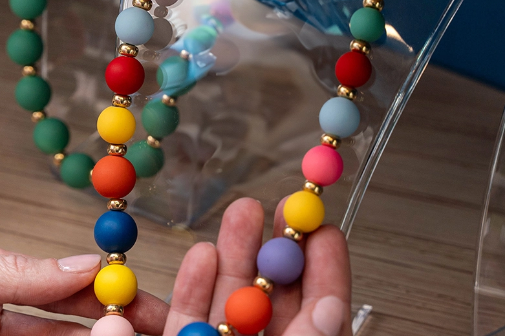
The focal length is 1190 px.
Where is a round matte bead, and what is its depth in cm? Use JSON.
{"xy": [281, 260], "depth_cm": 40.7}
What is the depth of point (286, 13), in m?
0.489
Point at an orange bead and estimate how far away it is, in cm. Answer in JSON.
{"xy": [248, 310], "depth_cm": 40.0}
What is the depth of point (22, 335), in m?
0.450
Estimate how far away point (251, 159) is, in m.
0.516
